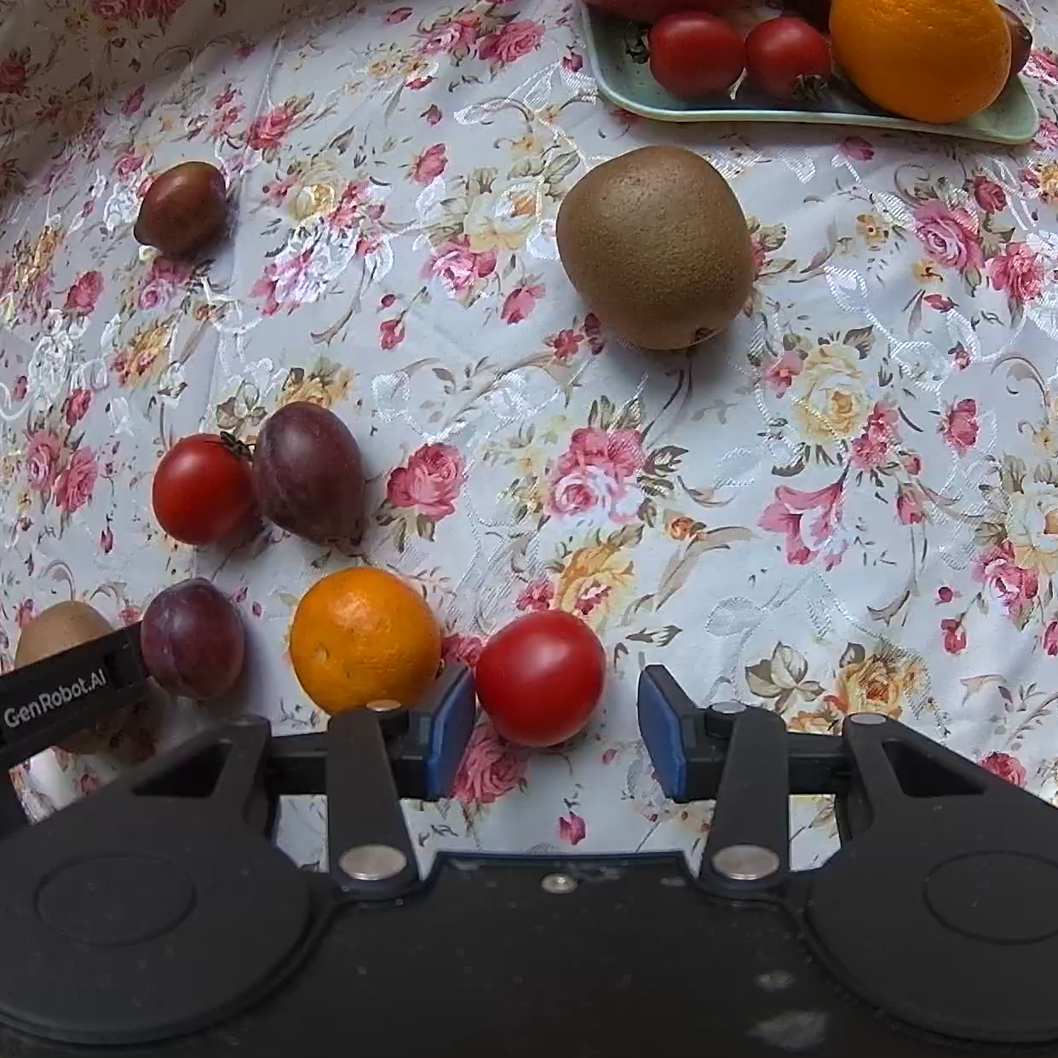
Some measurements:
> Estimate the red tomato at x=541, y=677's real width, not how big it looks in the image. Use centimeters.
Approx. 3.0 cm
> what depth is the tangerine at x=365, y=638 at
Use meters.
Approx. 0.143 m
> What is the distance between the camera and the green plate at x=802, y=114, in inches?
Approx. 6.6 in
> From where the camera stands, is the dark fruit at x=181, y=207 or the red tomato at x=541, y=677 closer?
The red tomato
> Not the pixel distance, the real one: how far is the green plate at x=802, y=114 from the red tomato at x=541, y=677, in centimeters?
Approx. 19.0 cm
